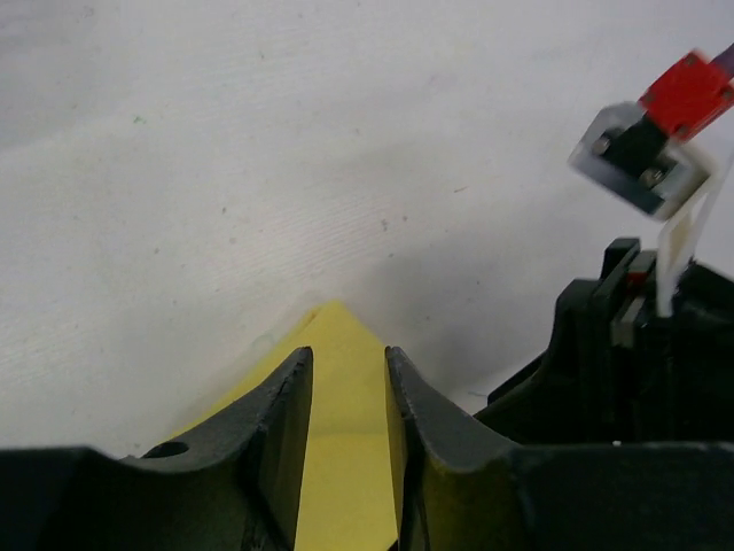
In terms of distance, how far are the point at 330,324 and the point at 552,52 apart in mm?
282

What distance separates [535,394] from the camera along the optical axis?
19.3 cm

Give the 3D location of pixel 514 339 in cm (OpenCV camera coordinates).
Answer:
(9.9, 4.3, 31.7)

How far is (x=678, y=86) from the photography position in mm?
126

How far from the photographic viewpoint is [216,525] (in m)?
0.055

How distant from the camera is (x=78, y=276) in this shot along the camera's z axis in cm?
23.9

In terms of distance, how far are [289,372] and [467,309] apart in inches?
8.27

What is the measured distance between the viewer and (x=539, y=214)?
336mm

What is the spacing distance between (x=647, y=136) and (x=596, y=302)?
0.180 feet

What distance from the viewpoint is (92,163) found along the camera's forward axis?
247 millimetres

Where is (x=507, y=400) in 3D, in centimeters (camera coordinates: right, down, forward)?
(6.1, 5.6, 20.6)

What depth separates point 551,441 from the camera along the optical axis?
0.197 meters

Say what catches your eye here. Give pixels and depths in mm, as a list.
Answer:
- towel (340,459): 256 mm

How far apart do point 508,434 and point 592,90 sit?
0.300 meters

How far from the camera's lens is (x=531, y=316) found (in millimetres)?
324

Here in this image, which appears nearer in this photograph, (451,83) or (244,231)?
(244,231)

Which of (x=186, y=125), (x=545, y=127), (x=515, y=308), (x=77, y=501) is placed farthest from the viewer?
(x=545, y=127)

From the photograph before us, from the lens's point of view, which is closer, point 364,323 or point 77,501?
point 77,501
